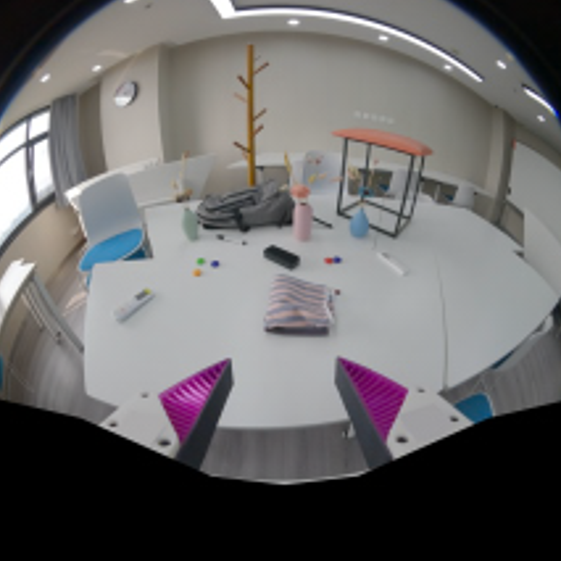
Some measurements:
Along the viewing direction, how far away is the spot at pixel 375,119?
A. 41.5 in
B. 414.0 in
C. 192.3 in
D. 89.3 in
D
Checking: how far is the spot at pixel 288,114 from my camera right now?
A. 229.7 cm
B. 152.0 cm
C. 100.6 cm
A
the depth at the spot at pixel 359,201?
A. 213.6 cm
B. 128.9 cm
B
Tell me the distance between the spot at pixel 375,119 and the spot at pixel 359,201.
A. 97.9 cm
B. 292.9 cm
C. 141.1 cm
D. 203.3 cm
D
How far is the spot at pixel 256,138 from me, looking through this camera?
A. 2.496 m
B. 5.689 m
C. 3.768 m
A
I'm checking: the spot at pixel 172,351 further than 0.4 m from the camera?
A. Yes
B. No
A
